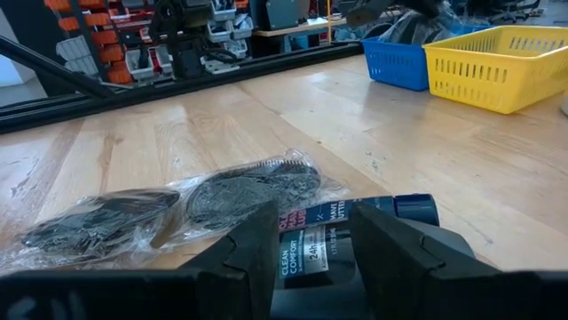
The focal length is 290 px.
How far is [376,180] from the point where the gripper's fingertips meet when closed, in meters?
0.112

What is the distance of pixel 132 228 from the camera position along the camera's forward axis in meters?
0.179

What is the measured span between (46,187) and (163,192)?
139 millimetres

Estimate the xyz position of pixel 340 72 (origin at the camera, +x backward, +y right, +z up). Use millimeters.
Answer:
(-500, 94, 156)

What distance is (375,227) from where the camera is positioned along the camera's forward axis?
0.269 ft

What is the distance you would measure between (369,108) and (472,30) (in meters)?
0.217

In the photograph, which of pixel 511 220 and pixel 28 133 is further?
pixel 28 133

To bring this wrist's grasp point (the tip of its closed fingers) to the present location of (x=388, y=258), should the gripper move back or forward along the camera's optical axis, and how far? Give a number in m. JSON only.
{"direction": "back", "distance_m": 0.034}

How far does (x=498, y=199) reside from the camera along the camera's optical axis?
17.5cm

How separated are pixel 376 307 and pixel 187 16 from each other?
49.4 cm

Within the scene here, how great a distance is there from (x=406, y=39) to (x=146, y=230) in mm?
390

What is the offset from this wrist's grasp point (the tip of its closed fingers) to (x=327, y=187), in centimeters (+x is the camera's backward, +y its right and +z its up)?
(-9.6, 1.9, 0.1)

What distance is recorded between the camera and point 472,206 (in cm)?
17.2

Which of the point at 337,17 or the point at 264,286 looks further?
the point at 337,17

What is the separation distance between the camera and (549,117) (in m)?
0.263

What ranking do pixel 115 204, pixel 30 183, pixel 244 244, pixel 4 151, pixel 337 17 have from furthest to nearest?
1. pixel 337 17
2. pixel 4 151
3. pixel 30 183
4. pixel 115 204
5. pixel 244 244

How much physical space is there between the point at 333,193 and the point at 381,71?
0.274 m

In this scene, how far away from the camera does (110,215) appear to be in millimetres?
187

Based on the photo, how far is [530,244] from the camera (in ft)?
0.470

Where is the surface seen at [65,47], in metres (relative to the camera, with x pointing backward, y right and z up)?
(-2.113, -1.630, 0.848)

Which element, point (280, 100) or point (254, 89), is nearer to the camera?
point (280, 100)

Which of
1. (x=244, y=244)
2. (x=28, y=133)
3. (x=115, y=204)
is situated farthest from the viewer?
(x=28, y=133)

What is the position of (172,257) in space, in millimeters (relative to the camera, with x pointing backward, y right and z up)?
(-166, -66, -55)

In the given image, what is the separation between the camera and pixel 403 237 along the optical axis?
0.242ft

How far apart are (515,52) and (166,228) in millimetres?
446

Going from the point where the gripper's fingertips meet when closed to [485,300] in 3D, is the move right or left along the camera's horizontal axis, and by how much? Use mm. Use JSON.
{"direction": "right", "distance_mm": 20}

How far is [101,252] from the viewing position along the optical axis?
168 millimetres
